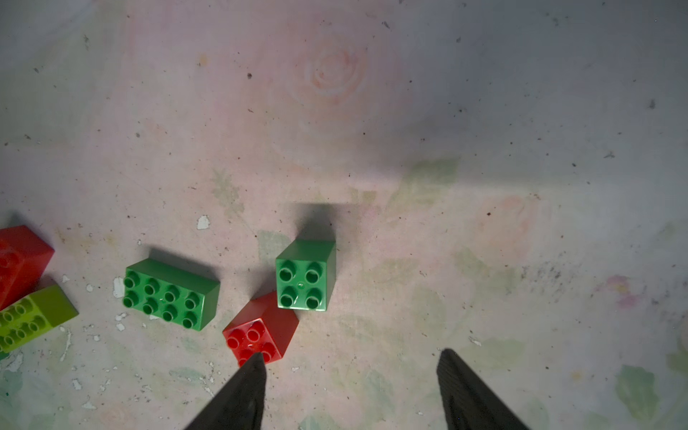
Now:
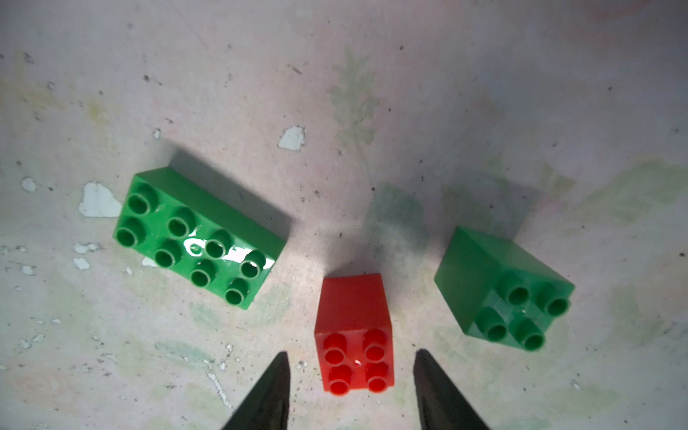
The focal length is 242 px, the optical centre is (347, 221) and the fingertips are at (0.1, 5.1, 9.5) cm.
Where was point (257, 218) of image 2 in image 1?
[200, 273]
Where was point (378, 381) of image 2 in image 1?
[265, 354]
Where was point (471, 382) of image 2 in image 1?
[386, 357]
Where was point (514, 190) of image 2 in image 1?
[339, 210]
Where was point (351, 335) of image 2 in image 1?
[243, 328]
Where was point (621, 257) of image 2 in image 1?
[442, 229]
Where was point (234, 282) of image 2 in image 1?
[187, 314]
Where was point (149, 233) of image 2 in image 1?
[140, 297]
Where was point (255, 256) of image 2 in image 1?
[192, 295]
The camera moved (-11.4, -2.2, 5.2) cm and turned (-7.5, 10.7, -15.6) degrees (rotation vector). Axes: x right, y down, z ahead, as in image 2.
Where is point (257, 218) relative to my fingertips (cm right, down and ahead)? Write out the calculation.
In image 1: (200, 273)
Lens distortion: small
Corrected for the turn = (200, 273) rotated by (7.5, -10.7, 15.6) degrees = (126, 193)
Parallax in x = 126 - 257 = -131 px
Pixels from centre = 126 - 347 = -221 px
Depth = (focal length * move right - pixels from centre * move ahead) / parallax = (242 * (-11.4) - (-221) * 5.2) / (-131) = (-2758.8 - (-1149.2)) / (-131) = -1609.6 / (-131) = 12.3 cm
Right of the camera = (x - centre x) * depth / focal length = (257 - 347) * 12.3 / 242 = -4.6 cm
Down from the camera = (y - centre y) * depth / focal length = (218 - 221) * 12.3 / 242 = -0.2 cm
From the fingertips = (right, down, depth) - fingertips = (-4.6, -0.2, 12.3) - (0.1, 5.1, 9.5) = (-4.7, -5.3, 2.8) cm
Between the fingers? no
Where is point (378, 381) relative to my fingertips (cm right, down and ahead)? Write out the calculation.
In image 1: (265, 354)
Lens distortion: small
Corrected for the turn = (265, 354) rotated by (7.5, -10.7, 15.6) degrees = (186, 293)
Parallax in x = 186 - 378 = -192 px
Pixels from centre = 186 - 347 = -161 px
Depth = (focal length * move right - pixels from centre * move ahead) / parallax = (242 * (-11.4) - (-161) * 5.2) / (-192) = (-2758.8 - (-837.2)) / (-192) = -1921.6 / (-192) = 10.0 cm
Right of the camera: about 1.3 cm
Down from the camera: about 6.2 cm
From the fingertips = (right, down, depth) - fingertips = (1.3, 6.2, 10.0) - (0.1, 5.1, 9.5) = (1.2, 1.1, 0.5) cm
Between the fingers? maybe
